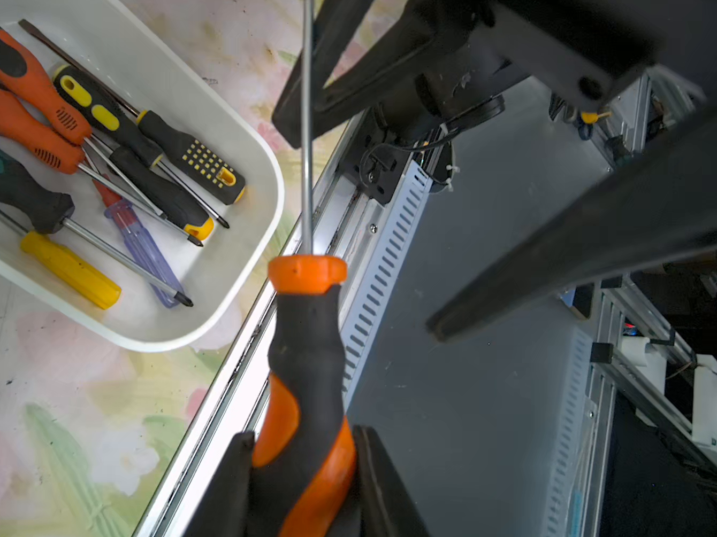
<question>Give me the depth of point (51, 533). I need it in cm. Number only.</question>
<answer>21.6</answer>
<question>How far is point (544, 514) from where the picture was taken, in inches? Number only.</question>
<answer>20.3</answer>
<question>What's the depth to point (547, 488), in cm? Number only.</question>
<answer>52.4</answer>
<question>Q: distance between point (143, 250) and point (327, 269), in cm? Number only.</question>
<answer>22.1</answer>
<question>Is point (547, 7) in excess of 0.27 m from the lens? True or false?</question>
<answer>false</answer>
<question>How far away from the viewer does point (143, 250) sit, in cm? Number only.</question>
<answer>24.3</answer>
